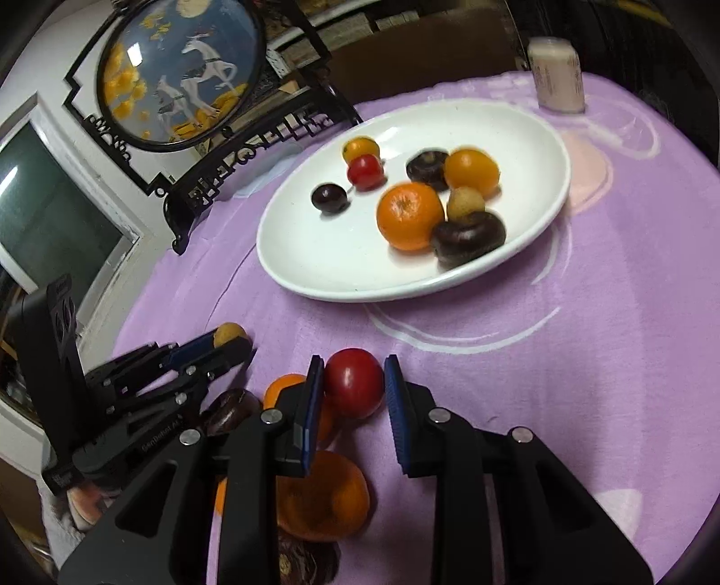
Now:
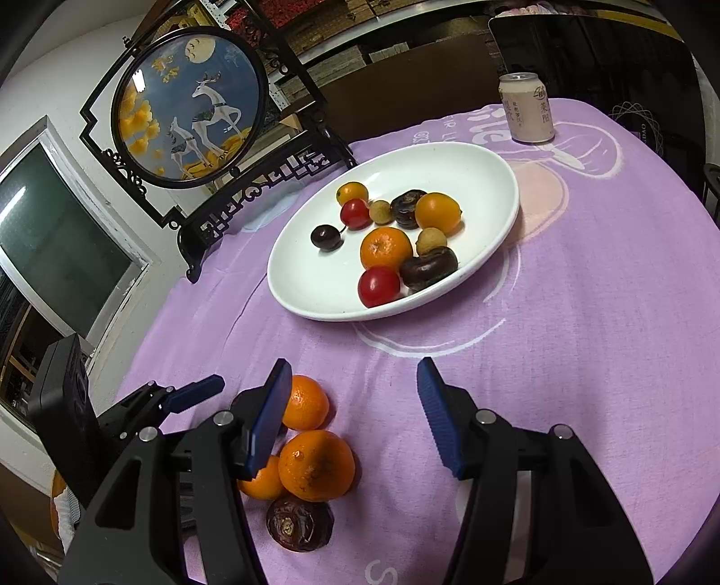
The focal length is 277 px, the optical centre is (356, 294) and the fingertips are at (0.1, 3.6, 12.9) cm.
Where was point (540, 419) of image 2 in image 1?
[601, 438]
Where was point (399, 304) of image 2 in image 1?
[432, 281]
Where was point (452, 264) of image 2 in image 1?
[501, 233]
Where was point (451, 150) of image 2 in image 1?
[477, 110]
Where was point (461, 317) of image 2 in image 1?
[504, 302]
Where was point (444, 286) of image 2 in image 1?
[492, 261]
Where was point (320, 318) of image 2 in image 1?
[323, 297]
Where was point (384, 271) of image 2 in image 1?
[409, 238]
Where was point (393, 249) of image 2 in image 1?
[423, 210]
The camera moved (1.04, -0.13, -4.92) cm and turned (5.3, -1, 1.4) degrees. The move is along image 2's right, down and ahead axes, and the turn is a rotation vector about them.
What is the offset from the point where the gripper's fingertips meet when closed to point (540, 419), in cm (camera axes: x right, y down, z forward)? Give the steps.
In image 1: (601, 438)
Lens distortion: too large to triangulate
Estimated depth ~ 11.1 cm
Right of the camera ~ 9.7 cm
Down from the camera ~ 6.6 cm
From the fingertips = (right, down, depth) - fingertips = (9.7, 6.6, 11.1) - (0.1, 3.6, 12.9) = (9.6, 3.0, -1.8) cm
Between the fingers? no
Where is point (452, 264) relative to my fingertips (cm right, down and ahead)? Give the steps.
In image 1: (501, 233)
Lens distortion: too large to triangulate
Estimated depth ~ 16.7 cm
Right of the camera ~ 6.1 cm
Down from the camera ~ -1.8 cm
From the fingertips = (right, down, depth) - fingertips = (6.1, -1.8, 16.7) - (0.1, 3.6, 12.9) = (6.0, -5.4, 3.8) cm
Between the fingers? no
